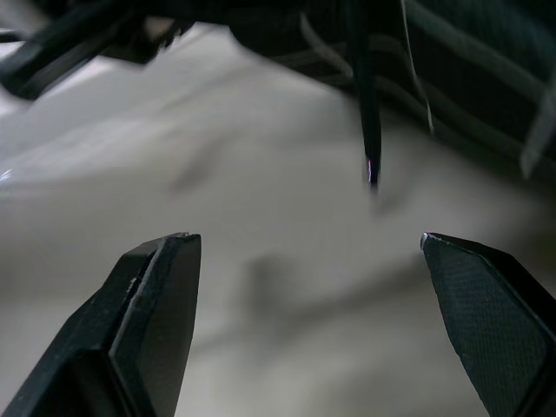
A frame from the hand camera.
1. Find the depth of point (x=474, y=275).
~7.7 centimetres.
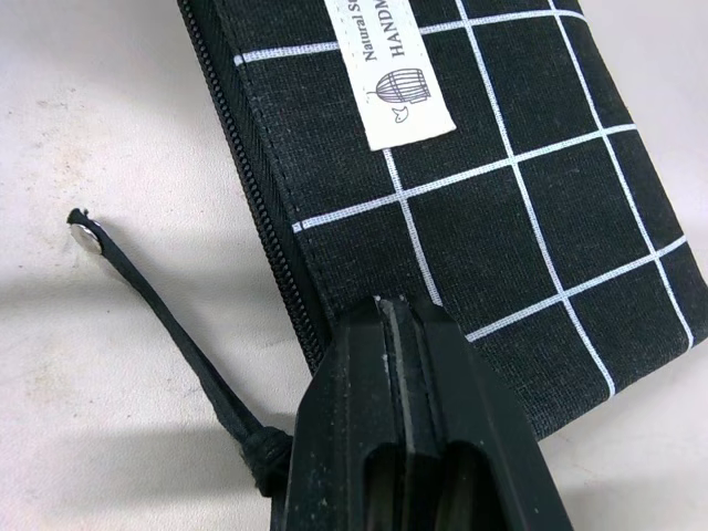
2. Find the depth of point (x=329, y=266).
~9.7 centimetres.
